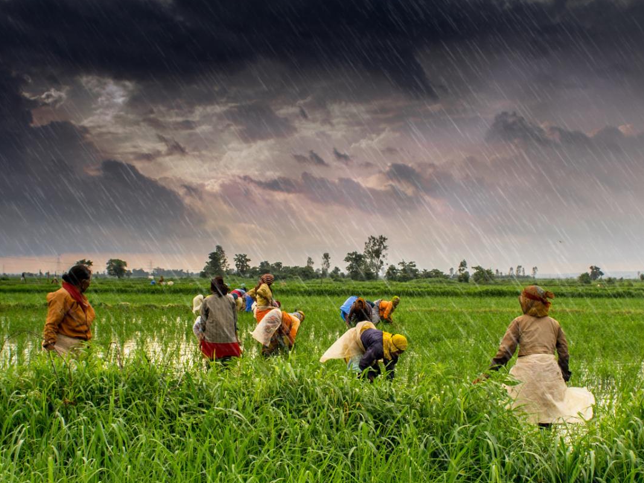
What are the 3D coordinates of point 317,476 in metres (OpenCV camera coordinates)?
(-0.02, 1.55, 3.45)

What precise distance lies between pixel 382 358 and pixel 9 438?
3.33 meters

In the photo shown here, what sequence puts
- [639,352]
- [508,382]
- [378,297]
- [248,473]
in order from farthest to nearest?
[378,297], [639,352], [508,382], [248,473]

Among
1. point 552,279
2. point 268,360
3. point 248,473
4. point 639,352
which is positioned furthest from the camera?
point 552,279

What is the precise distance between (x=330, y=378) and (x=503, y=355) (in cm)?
161

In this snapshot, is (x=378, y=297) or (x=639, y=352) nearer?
(x=639, y=352)

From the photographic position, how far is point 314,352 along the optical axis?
26.7ft

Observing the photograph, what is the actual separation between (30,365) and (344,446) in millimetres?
2939

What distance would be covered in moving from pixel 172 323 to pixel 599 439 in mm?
12013

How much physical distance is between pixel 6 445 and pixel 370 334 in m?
3.31

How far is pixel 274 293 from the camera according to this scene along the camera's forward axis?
32359 millimetres

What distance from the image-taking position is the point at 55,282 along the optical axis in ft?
161

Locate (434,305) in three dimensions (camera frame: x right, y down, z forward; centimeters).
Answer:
(517, 296, 2363)

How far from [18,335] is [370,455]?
11087 millimetres

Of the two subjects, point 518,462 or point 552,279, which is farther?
point 552,279

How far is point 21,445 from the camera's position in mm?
3834

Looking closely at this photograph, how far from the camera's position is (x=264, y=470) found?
11.8 ft

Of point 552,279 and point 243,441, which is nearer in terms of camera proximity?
point 243,441

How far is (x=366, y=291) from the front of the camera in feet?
115

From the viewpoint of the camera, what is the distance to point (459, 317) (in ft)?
55.1

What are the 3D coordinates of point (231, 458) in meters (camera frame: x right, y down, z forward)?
(-0.63, 1.53, 3.72)

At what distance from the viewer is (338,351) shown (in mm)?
5712

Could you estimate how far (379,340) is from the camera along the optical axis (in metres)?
5.43
